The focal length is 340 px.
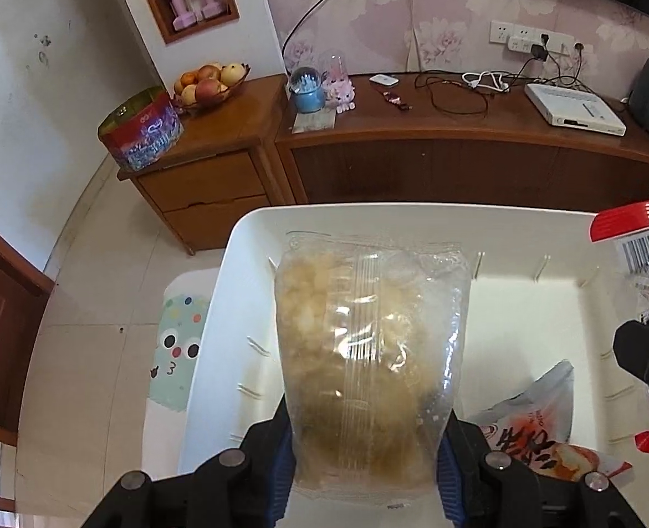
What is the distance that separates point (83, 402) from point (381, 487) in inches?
57.20

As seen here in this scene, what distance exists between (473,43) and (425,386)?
129.9 centimetres

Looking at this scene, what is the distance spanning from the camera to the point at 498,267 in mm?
260

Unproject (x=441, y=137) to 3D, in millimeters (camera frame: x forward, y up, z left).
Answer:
(896, 372, -326)

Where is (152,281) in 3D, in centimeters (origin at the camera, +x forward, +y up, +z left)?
(127.1, -5.1, 70.4)

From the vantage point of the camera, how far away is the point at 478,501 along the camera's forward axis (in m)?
0.056

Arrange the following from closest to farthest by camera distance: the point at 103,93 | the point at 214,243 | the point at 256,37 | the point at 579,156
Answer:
1. the point at 579,156
2. the point at 256,37
3. the point at 214,243
4. the point at 103,93

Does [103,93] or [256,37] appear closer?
[256,37]

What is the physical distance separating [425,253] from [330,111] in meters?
1.022

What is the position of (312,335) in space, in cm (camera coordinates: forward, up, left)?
(9.3, -2.0, 0.3)

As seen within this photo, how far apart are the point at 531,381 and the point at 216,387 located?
0.233m

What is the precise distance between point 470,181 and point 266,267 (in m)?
0.963

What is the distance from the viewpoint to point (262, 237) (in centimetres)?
26.6

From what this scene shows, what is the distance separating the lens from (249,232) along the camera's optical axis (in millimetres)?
256

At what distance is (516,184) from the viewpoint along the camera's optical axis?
1.009m

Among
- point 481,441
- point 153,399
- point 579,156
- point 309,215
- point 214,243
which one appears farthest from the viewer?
point 214,243

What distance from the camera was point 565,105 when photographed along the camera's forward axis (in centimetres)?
82.9

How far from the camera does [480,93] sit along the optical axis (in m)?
0.970

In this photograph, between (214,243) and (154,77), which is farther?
(154,77)

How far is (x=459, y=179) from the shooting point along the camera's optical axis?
1041mm

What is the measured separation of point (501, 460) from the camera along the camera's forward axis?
64mm

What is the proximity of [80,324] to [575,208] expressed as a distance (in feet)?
7.026

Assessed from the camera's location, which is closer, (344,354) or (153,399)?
(344,354)
